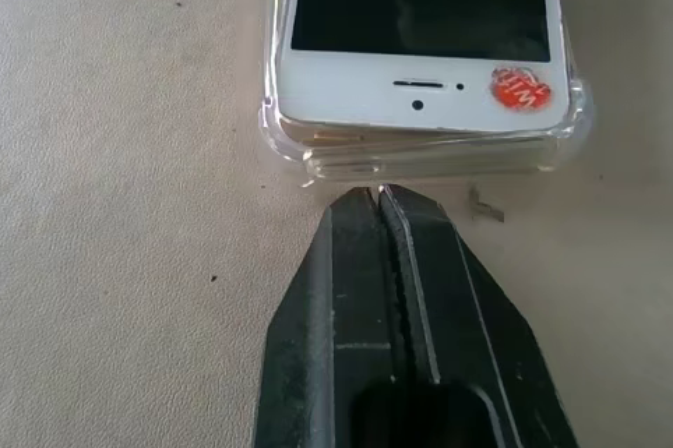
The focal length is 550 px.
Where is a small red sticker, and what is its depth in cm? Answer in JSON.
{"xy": [521, 88], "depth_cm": 10.2}
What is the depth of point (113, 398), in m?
0.09
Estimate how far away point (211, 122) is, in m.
0.12
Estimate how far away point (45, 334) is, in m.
0.10
